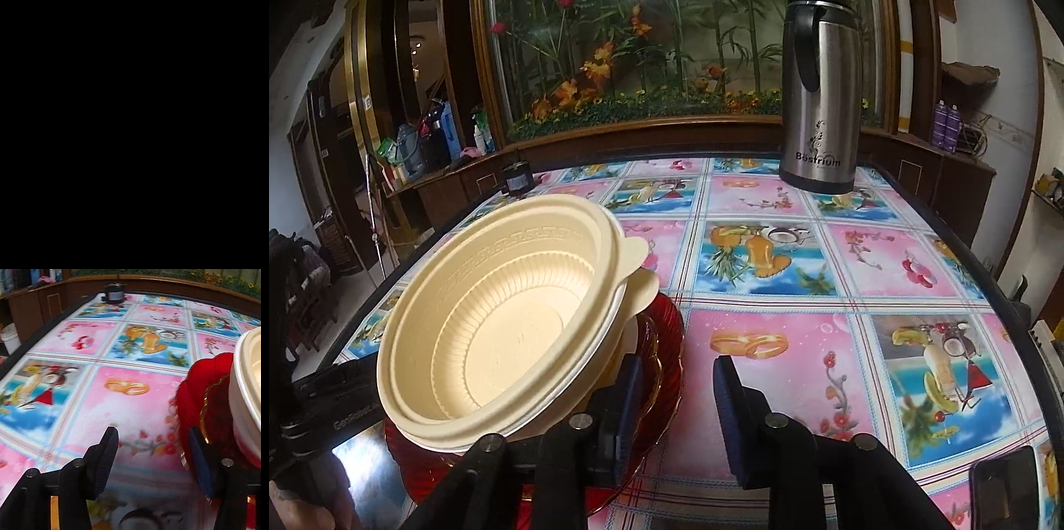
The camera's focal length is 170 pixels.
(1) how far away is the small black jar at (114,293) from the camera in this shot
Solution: 40.3 cm.
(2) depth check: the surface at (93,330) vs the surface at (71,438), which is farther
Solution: The surface at (93,330).
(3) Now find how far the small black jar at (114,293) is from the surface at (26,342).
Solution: 27.3 cm.
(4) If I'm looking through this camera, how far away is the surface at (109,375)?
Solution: 22.0 cm.
